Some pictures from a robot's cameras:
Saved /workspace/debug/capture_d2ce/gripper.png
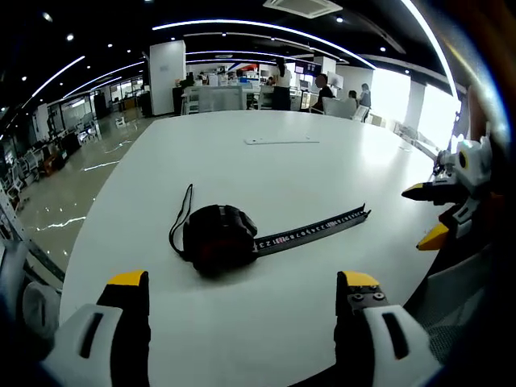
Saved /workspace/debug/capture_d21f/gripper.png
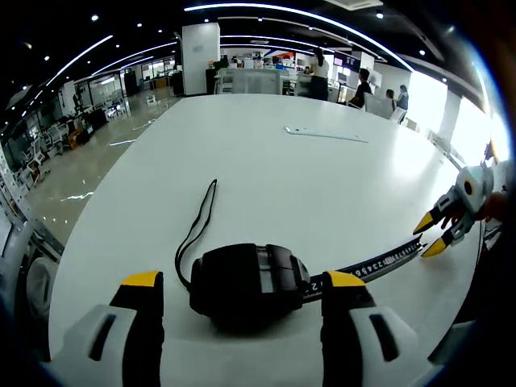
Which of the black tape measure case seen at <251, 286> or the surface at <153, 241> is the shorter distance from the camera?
the black tape measure case seen at <251, 286>
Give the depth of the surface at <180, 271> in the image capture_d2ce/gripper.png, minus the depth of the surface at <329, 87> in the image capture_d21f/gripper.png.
-240cm
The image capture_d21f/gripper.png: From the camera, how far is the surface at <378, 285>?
around 15cm
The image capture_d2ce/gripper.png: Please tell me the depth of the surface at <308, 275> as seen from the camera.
around 21cm
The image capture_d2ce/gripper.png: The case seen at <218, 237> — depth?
around 17cm
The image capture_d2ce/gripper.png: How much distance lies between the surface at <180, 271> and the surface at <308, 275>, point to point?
around 18cm
